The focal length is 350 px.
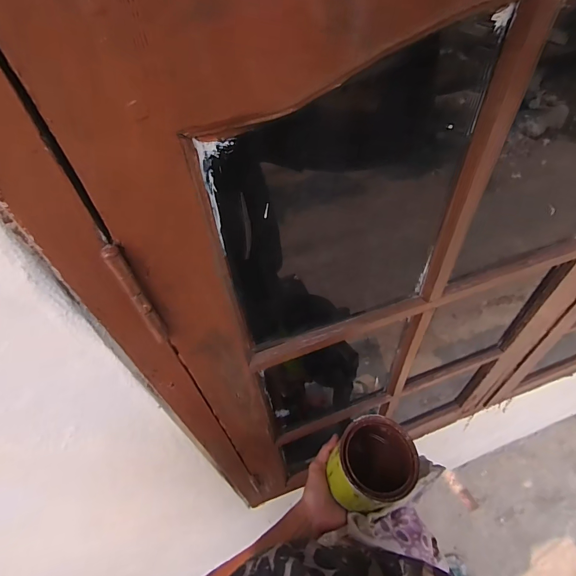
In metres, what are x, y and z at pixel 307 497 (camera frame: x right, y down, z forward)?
(0.029, 0.313, 0.526)

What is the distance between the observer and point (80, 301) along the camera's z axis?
0.262 meters

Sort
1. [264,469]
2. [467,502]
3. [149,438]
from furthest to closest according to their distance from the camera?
[467,502]
[264,469]
[149,438]

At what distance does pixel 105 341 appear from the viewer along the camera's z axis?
29.8 centimetres

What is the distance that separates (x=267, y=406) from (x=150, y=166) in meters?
0.416

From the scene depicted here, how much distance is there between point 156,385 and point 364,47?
34.5 cm

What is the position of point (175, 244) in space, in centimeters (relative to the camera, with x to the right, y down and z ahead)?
(-8.0, -3.1, 25.1)

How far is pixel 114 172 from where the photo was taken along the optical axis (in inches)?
7.94

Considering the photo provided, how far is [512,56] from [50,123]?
293mm

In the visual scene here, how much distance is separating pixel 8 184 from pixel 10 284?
0.235ft

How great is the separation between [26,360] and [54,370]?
0.078 feet

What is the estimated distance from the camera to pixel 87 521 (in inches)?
23.04

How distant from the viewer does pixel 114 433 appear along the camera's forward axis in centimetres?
41.2

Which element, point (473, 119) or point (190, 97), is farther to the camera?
point (473, 119)

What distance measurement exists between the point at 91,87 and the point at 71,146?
0.107 feet

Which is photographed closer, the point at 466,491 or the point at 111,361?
the point at 111,361

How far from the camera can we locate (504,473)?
174.4 cm

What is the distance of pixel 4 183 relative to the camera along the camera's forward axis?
0.189 meters

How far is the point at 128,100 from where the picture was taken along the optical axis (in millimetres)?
179

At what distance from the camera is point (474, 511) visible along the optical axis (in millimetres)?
1775

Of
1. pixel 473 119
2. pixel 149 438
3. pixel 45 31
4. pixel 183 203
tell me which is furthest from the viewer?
pixel 149 438

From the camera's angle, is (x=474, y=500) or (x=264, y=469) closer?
(x=264, y=469)

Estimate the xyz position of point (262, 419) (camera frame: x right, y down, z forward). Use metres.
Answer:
(-0.039, 0.200, 0.537)
